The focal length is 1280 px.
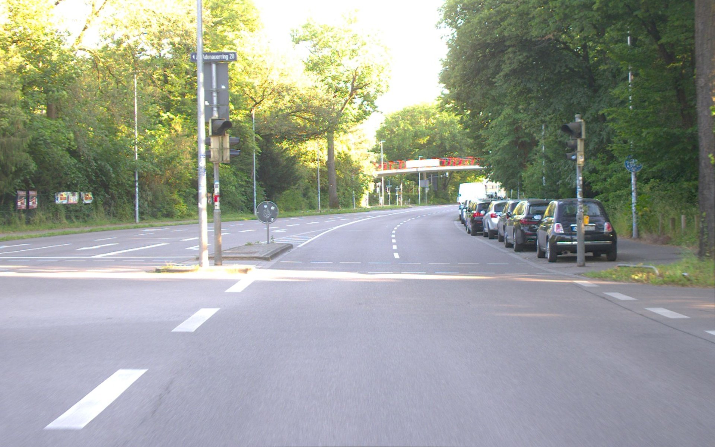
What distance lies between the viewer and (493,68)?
5429 centimetres

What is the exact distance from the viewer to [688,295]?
19124 mm

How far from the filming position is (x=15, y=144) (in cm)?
5205

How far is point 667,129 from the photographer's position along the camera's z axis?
36.7 metres

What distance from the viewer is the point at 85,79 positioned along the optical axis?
5882cm

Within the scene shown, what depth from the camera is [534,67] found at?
2119 inches

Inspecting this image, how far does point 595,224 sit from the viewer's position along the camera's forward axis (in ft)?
97.3

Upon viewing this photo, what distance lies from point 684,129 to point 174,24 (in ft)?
117

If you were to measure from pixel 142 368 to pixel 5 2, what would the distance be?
52557 millimetres

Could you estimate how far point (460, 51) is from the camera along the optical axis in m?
54.4

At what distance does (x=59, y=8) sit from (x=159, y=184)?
21.2 meters

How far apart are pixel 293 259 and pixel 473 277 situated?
23.2 ft

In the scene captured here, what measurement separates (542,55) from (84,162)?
2411 cm

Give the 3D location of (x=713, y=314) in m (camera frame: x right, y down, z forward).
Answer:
(4.58, 1.22, 16.29)

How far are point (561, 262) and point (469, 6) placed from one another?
2446cm

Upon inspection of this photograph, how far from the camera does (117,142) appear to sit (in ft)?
218

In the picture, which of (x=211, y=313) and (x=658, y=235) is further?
(x=658, y=235)

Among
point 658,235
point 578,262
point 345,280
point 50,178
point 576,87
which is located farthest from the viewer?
point 50,178

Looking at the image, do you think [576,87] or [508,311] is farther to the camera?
[576,87]

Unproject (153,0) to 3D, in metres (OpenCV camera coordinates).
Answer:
(-9.96, -10.76, 63.19)

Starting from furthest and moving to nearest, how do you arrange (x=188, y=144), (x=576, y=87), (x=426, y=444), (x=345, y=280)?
1. (x=188, y=144)
2. (x=576, y=87)
3. (x=345, y=280)
4. (x=426, y=444)

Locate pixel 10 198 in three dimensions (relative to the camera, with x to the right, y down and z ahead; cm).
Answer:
(-1686, -100, 6238)

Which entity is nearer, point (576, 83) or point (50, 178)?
point (576, 83)
